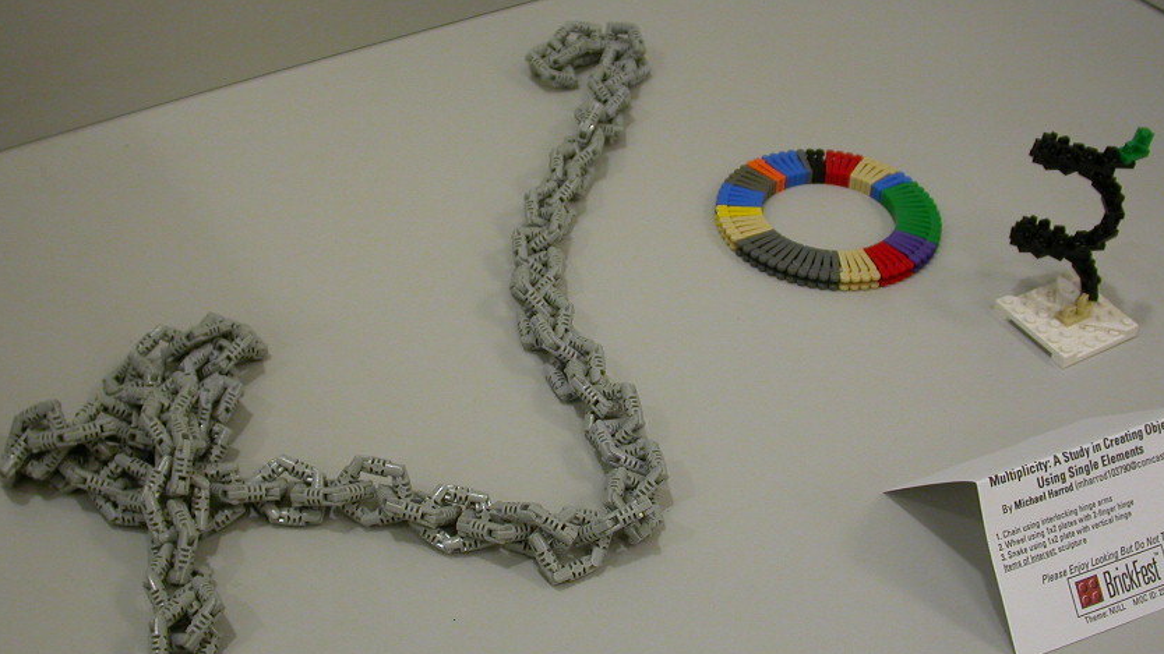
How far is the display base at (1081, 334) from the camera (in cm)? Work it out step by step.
Edge pixels: (996, 303), (1138, 332)
Real size ≈ 6.9 cm
Apparent size = sqrt((1138 - 996)^2 + (332 - 303)^2) = 145 px
Focal length ≈ 1570 px
Distance from the camera = focal length * real size / apparent size = 1570 * 6.9 / 145 = 74.7 cm
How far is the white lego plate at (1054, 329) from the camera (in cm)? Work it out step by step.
Edge pixels: (997, 301), (1138, 329)
Real size ≈ 6.9 cm
Apparent size = sqrt((1138 - 997)^2 + (329 - 301)^2) = 144 px
Distance from the camera = focal length * real size / apparent size = 1570 * 6.9 / 144 = 75.2 cm
